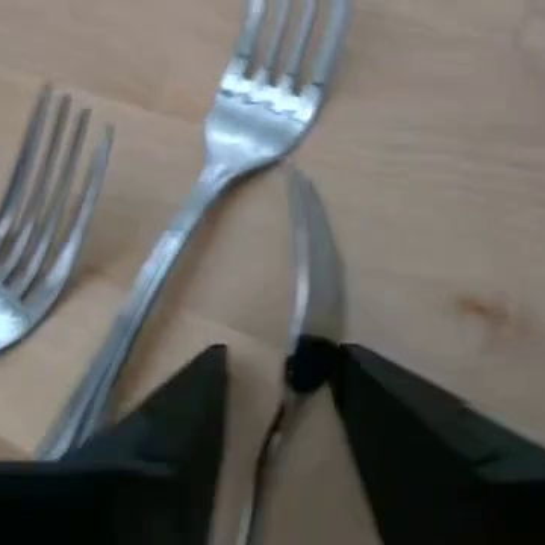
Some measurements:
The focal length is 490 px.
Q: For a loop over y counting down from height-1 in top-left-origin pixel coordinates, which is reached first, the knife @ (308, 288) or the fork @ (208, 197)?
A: the knife
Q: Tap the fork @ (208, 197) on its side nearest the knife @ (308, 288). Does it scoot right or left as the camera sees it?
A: left
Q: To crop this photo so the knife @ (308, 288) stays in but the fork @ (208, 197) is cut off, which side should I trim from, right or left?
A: left
